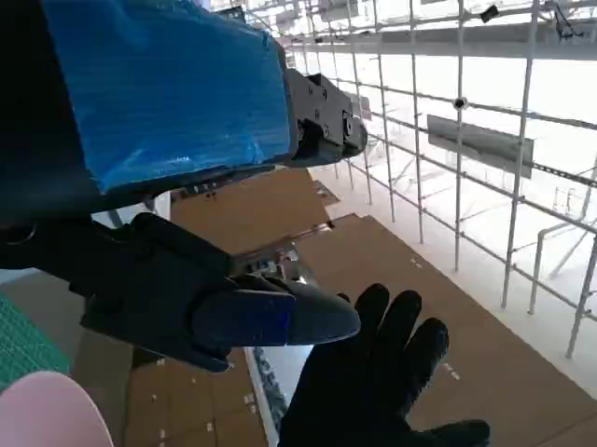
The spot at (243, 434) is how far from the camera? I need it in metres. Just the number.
1.98
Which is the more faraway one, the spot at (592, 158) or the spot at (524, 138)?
spot at (524, 138)
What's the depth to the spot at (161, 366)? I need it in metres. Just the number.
2.45
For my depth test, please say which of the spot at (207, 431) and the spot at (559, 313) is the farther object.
spot at (559, 313)
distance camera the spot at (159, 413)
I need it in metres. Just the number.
2.15
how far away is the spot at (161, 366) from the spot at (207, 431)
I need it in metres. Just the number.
0.63
